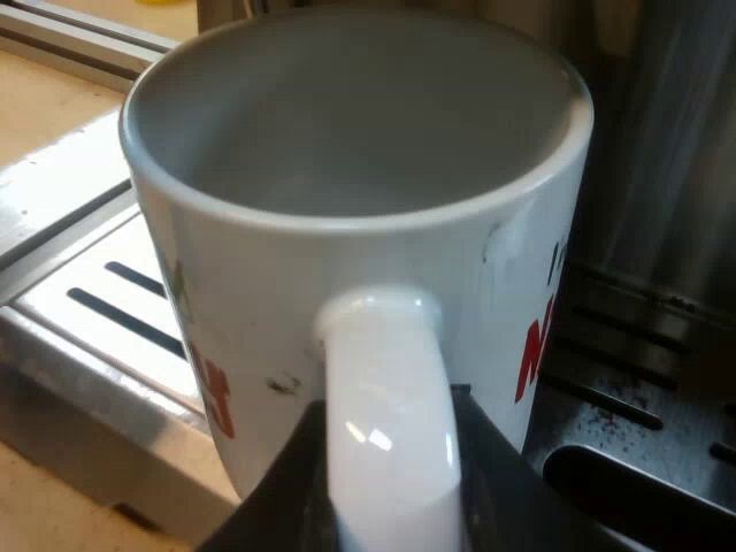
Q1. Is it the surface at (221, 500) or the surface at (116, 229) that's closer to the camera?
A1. surface at (221, 500)

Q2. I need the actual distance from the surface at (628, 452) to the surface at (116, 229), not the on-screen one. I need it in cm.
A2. 18.5

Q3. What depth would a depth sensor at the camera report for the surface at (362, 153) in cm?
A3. 17.6

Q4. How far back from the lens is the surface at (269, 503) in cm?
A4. 7.6

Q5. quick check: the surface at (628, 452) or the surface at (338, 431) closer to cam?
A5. surface at (338, 431)

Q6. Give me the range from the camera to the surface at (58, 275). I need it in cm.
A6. 23.3

